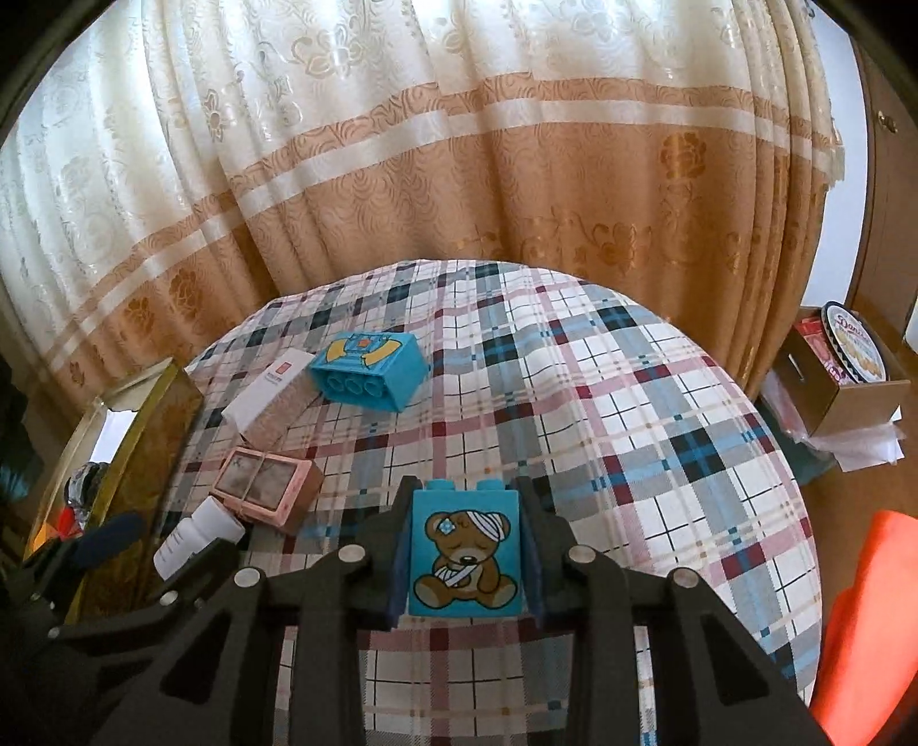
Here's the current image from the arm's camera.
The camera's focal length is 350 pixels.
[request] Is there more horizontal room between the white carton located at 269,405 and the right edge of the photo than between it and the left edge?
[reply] yes
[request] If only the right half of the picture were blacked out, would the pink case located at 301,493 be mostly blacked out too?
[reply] no
